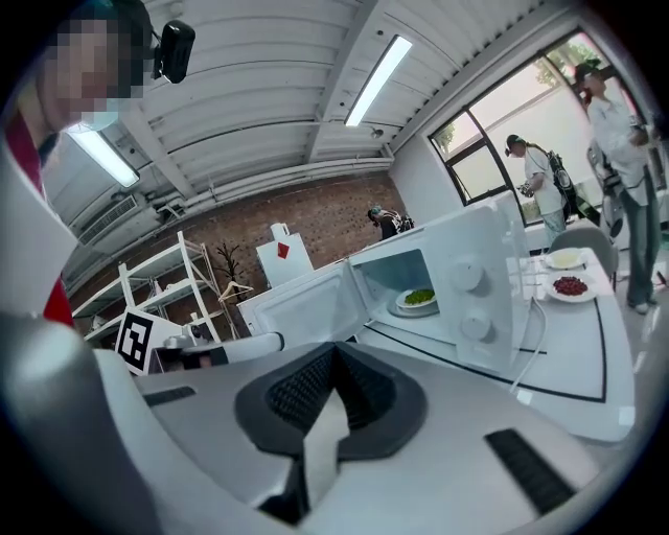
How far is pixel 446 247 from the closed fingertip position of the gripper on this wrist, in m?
0.181

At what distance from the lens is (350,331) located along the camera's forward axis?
45.2 cm

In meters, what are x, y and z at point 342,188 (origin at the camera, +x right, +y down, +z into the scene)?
(0.119, -1.306, 2.577)

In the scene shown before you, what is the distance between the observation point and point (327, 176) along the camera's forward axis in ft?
8.059

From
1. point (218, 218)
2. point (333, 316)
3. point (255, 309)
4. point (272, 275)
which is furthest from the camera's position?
point (218, 218)

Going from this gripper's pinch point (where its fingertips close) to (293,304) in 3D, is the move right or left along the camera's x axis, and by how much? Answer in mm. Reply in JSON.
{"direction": "left", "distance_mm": 106}

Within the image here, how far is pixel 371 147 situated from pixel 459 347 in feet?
10.947

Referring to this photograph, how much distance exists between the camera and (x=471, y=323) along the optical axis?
166 mm

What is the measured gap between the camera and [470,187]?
189.5 cm

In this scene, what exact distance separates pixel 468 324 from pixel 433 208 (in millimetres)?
2991

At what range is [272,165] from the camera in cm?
209.4

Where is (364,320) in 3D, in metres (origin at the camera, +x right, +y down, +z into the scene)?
(0.092, 0.182, 0.480)

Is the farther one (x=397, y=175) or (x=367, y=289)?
(x=397, y=175)

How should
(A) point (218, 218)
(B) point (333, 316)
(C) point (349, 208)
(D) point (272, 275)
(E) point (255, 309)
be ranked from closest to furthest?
(E) point (255, 309), (B) point (333, 316), (D) point (272, 275), (A) point (218, 218), (C) point (349, 208)

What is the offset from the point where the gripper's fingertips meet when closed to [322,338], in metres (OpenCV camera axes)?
(-0.030, 0.158, 0.311)

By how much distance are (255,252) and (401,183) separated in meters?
2.942

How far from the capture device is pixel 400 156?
100.17 inches

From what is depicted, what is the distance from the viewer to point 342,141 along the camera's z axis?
2.146 m

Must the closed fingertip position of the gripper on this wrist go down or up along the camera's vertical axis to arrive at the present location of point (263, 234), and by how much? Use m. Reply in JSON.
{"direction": "up", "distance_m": 0.463}

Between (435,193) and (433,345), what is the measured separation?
9.522 feet

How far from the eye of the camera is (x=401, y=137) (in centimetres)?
224.1

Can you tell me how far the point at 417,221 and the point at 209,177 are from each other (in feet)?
11.794

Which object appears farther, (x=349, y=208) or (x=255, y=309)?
(x=349, y=208)

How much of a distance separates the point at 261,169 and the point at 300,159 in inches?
24.94

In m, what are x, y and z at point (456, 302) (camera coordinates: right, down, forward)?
(0.170, 0.055, 0.186)

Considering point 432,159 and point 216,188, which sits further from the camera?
point 432,159

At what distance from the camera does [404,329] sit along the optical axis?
38.0 centimetres
